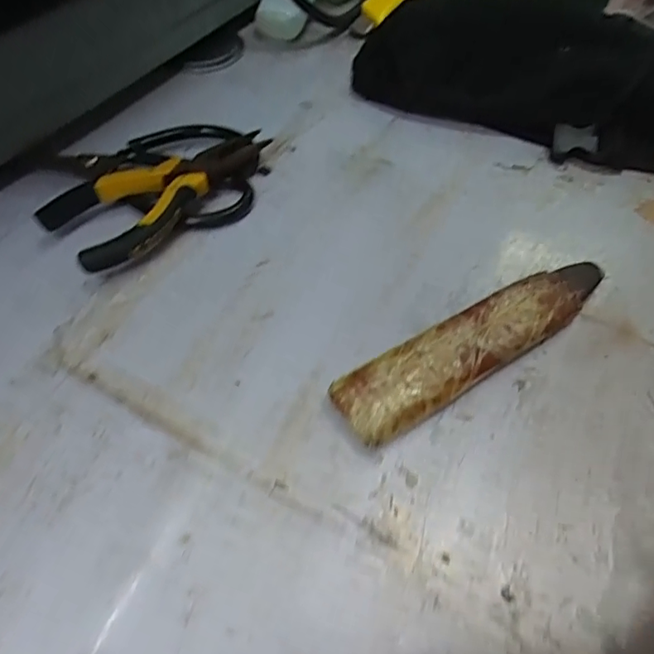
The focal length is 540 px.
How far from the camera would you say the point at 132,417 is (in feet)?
0.919

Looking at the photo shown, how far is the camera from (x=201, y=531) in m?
0.247

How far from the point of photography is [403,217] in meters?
0.383

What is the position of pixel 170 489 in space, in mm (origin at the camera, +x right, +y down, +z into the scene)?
(-75, 77, 258)

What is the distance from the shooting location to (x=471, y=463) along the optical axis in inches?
10.62

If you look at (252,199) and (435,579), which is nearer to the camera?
(435,579)

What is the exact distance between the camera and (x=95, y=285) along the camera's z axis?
0.335 m

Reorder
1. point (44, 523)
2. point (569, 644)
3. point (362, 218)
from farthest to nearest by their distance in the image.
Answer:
point (362, 218) > point (44, 523) > point (569, 644)

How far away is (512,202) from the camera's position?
39.3cm

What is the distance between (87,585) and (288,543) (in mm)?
87

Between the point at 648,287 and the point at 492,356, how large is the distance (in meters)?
0.133

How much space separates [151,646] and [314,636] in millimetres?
67

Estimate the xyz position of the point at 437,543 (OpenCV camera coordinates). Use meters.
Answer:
(0.050, 0.098, 0.247)

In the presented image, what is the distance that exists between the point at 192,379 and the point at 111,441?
0.051 metres

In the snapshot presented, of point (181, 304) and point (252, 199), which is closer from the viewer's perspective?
point (181, 304)

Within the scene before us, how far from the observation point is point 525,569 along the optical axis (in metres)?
0.240

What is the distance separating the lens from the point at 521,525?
252 mm

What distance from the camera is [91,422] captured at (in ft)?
0.912

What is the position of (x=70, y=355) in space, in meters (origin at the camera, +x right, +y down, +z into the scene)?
(-0.142, 0.016, 0.302)

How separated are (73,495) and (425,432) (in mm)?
175

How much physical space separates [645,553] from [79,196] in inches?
14.50

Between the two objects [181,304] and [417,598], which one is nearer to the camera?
[417,598]

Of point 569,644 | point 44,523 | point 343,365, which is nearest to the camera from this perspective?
point 569,644
